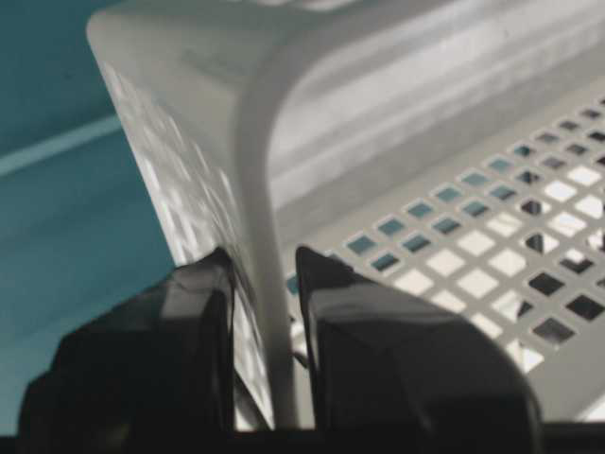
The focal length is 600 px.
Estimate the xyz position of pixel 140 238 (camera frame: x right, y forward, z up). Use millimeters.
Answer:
(-140, 580, -17)

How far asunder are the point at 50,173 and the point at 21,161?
2.6cm

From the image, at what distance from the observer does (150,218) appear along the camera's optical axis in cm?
58.0

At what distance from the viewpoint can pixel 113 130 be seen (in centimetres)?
53.2

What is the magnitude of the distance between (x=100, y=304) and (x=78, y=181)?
0.123 meters

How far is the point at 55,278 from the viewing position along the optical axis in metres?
0.541

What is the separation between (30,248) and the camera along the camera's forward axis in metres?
0.524

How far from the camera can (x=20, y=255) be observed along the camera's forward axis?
0.521 m

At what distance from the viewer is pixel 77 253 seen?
0.546 m

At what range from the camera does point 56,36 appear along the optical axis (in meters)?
0.481

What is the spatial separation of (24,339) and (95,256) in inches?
3.77

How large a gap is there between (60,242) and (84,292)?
0.183 feet

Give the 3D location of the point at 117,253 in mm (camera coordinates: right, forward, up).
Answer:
(-159, 567, -31)

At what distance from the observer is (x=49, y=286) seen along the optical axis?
0.539 meters

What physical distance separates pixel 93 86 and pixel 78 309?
0.206m

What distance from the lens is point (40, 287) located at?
53.5cm

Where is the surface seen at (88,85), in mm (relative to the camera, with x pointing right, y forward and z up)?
(-168, 509, 116)
